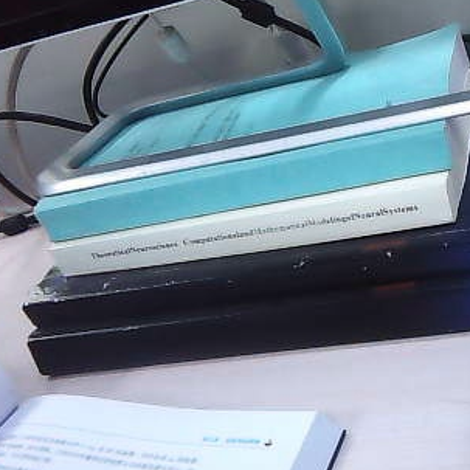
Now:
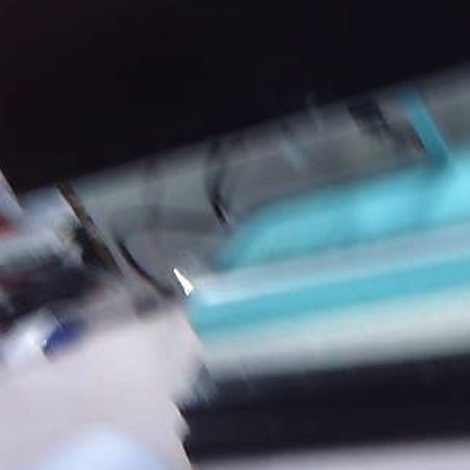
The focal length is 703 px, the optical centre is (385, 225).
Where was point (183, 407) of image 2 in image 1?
[29, 306]
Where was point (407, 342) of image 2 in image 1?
[282, 234]
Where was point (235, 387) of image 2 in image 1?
[86, 282]
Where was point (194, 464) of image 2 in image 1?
[45, 374]
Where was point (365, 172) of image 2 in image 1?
[256, 74]
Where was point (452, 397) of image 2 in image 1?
[327, 293]
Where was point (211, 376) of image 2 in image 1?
[61, 271]
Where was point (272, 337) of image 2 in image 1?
[133, 230]
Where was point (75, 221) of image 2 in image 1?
out of view
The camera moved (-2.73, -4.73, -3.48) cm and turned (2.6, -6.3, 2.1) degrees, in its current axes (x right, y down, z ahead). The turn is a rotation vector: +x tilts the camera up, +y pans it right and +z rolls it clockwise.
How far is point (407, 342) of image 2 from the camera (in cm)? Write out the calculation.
Same point in image 1: (282, 234)
Lens distortion: small
Without the rotation = (282, 234) rotated by (-2.6, 6.3, -2.1) degrees = (361, 268)
Parallax in y = 268 - 342 = -74 px
Pixels from centre = 268 - 225 = 43 px
Depth = (focal length * move down - pixels from centre * move ahead) / parallax = (703 * (-4.73) - 43 * (-3.48)) / (-74) = (-3325.19 - (-149.64)) / (-74) = -3175.55 / (-74) = 42.9 cm
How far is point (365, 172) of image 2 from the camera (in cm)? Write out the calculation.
Same point in image 1: (256, 74)
Lens distortion: small
Without the rotation = (256, 74) rotated by (-2.6, 6.3, -2.1) degrees = (331, 112)
Parallax in y = 112 - 172 = -60 px
Pixels from centre = 112 - 225 = -113 px
Depth = (focal length * move down - pixels from centre * move ahead) / parallax = (703 * (-4.73) - (-113) * (-3.48)) / (-60) = (-3325.19 - 393.24) / (-60) = -3718.43 / (-60) = 62.0 cm
